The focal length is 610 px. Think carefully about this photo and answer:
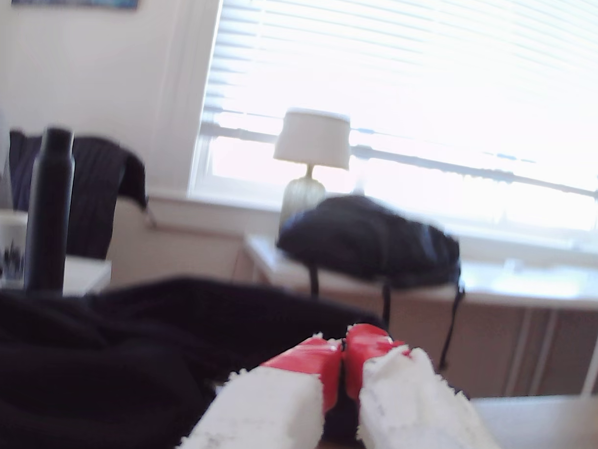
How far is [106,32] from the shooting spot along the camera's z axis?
58.46 inches

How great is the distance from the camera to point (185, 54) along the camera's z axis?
1.525 metres

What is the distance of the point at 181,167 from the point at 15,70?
558 mm

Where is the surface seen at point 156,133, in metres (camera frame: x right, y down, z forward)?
(-0.372, -0.238, 1.534)

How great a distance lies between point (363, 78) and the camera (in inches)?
64.55

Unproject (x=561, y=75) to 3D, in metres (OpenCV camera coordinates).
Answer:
(0.854, -0.483, 1.733)

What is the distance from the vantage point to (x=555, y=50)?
1722 mm

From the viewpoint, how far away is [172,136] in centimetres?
154.1

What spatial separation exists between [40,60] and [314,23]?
772 millimetres

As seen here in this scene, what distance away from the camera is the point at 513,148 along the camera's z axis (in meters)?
1.724

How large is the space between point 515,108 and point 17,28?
1487 mm

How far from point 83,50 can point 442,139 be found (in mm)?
1042

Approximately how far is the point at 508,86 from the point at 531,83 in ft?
0.300

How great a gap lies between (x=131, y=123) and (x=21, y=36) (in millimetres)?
424

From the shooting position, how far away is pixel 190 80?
5.031ft

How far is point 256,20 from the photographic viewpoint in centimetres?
157.8

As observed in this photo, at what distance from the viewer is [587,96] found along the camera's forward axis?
5.754 feet

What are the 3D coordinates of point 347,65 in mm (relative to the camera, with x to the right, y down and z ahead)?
(134, -443, 1629)
